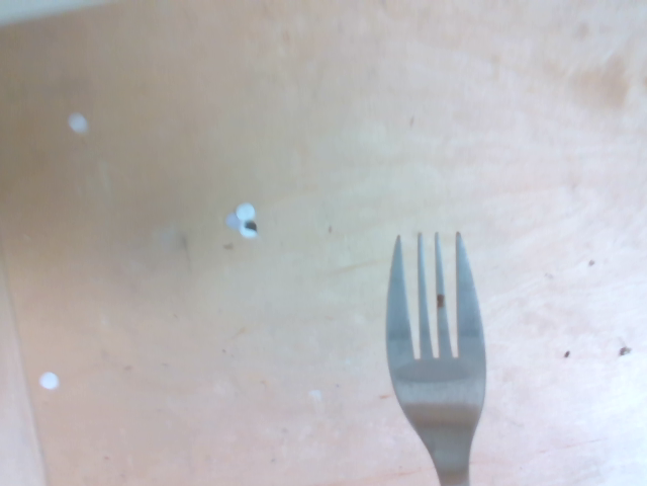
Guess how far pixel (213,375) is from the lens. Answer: roughly 29.2 cm
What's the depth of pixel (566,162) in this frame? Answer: roughly 29.5 cm
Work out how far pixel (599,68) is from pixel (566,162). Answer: roughly 4.8 cm
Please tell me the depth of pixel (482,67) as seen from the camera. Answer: roughly 29.5 cm
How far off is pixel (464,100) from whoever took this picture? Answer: roughly 29.5 cm
